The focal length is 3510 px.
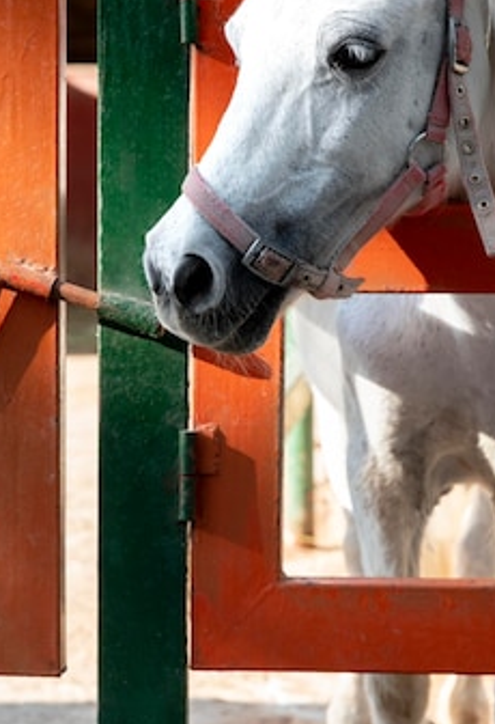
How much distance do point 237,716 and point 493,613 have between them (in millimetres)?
3486

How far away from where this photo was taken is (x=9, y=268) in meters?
4.51

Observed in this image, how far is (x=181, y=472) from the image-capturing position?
4604 millimetres

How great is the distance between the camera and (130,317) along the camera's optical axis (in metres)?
4.56

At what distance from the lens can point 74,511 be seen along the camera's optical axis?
429 inches

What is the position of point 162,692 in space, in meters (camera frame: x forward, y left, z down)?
(4.68, 0.11, 0.44)

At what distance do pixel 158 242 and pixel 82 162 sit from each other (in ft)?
52.6

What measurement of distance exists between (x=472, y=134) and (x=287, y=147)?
355 millimetres

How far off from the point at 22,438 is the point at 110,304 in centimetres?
22

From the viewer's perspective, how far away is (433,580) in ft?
15.1

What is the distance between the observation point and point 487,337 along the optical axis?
5.26 meters

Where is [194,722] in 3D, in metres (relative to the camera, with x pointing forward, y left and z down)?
(7.95, 0.12, 0.82)

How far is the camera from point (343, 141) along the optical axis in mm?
4054

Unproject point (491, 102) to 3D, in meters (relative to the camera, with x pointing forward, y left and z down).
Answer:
(4.76, -0.33, -0.35)

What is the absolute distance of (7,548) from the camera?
467 centimetres

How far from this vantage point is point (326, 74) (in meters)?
4.04

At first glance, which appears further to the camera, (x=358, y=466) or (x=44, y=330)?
(x=358, y=466)

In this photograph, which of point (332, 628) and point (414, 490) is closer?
point (332, 628)

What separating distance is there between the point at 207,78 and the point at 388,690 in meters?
1.71

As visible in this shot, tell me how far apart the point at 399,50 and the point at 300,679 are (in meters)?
4.55
